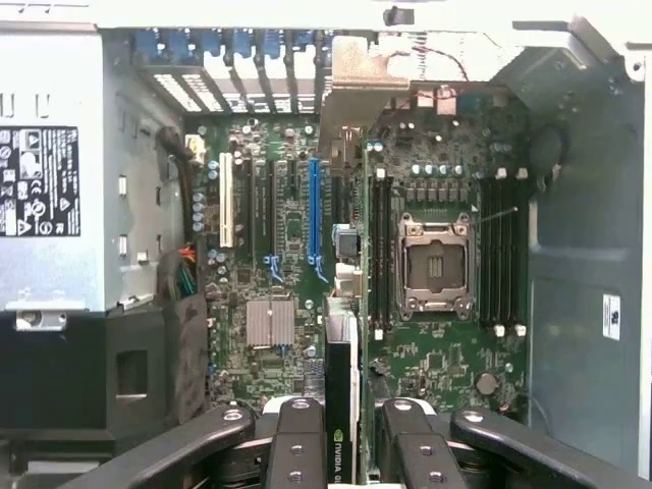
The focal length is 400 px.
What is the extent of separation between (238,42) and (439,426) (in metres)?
0.251

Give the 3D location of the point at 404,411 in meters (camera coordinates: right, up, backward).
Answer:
(0.021, -0.042, -0.104)

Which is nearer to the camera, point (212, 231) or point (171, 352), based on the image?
point (171, 352)

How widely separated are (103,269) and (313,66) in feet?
0.620

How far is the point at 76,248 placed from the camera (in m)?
0.232

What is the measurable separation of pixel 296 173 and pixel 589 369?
0.948 ft

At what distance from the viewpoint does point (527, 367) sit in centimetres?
38.8

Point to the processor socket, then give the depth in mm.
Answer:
(437, 267), 384 mm

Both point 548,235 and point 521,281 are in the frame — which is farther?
point 521,281

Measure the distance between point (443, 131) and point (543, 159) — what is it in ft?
0.304

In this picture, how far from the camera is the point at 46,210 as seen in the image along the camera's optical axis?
0.758ft

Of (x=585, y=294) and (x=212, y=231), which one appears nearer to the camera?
(x=585, y=294)

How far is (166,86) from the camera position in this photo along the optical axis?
0.987ft

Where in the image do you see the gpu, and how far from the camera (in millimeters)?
(340,383), 126 millimeters

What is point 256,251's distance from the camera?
37.9 centimetres

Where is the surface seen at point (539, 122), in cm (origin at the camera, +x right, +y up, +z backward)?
(19.6, 11.5, -36.3)

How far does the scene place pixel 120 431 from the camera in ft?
0.790

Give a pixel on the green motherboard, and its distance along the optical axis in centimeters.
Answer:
[275, 337], 37.4 centimeters

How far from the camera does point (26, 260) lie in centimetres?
23.1

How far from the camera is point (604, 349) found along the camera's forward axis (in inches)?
11.22
